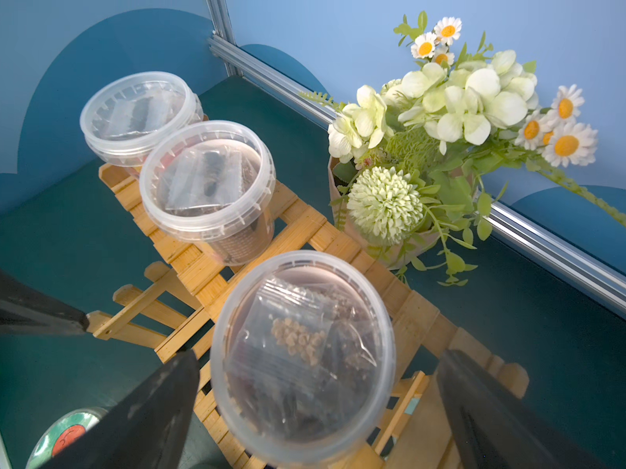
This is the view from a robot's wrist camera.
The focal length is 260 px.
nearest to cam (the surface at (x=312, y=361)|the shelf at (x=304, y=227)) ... The surface at (x=312, y=361).
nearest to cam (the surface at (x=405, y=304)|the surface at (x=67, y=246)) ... The surface at (x=405, y=304).
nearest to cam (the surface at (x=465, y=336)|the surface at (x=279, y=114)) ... The surface at (x=465, y=336).
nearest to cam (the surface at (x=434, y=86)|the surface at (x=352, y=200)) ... The surface at (x=434, y=86).
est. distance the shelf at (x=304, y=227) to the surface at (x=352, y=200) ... 5.7 cm.
